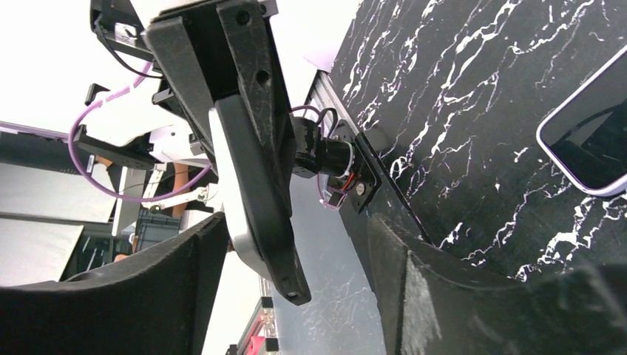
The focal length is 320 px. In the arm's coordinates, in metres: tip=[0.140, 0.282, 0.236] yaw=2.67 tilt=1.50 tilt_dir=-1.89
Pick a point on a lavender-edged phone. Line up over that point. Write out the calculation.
Lavender-edged phone: pixel (591, 141)
Where the gripper would land: (575, 266)
Offset right in the image: about 0.048 m
Offset up in the image: about 0.075 m
Image right, in the arm's axes = (cos(yaw), sin(yaw)) = (cos(2.67), sin(2.67)) = (-0.891, 0.454)
Image up, in the arm's axes = (-sin(yaw), cos(yaw)) = (-0.454, -0.891)
Move = offset right * image right + offset up * image up = 0.048 * (-0.891, 0.454) + 0.075 * (-0.454, -0.891) = (-0.077, -0.045) m
Goal = tip + move = (0.140, 0.282) + (-0.077, -0.045) = (0.063, 0.237) m
Length of the move = sqrt((-0.077)^2 + (-0.045)^2) = 0.089 m
Lined up before the move (within 0.02 m)? 0.089 >= 0.02, so no
